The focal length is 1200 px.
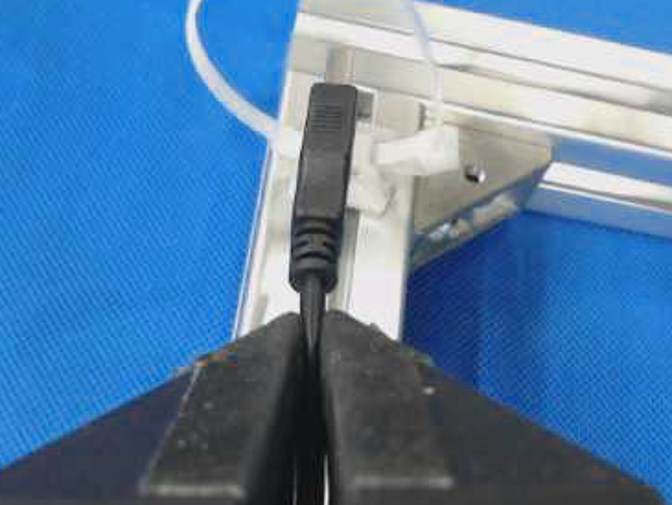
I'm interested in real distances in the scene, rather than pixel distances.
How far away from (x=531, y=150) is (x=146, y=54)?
91 mm

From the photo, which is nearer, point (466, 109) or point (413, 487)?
point (413, 487)

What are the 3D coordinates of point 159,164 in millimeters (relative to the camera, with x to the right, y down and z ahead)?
(-38, -19, 260)

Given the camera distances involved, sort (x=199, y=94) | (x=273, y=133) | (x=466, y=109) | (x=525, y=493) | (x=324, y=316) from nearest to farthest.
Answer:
1. (x=525, y=493)
2. (x=324, y=316)
3. (x=273, y=133)
4. (x=466, y=109)
5. (x=199, y=94)

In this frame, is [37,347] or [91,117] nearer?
[37,347]

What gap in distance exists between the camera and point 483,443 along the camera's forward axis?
0.102m

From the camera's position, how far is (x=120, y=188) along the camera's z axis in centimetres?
25.5

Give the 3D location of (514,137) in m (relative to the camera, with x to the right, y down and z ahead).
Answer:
(0.037, -0.024, 0.249)

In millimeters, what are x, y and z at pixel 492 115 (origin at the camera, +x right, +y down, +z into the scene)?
(32, -28, 246)

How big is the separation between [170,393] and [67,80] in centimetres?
16.3

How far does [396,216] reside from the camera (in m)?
0.228

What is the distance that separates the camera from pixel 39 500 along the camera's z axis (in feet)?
0.292

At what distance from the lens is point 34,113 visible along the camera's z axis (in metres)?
0.261

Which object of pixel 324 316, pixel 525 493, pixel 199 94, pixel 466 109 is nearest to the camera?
pixel 525 493

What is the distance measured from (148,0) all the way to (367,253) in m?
0.098

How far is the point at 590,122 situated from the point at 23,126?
12.1 centimetres

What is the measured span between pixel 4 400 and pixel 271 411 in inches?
4.90

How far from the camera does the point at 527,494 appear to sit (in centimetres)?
9.2

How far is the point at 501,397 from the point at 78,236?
0.093 m

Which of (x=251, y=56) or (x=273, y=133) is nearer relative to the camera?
(x=273, y=133)

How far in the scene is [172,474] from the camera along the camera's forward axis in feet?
0.318

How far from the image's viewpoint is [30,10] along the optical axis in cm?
27.6

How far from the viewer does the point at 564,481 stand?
0.093 meters
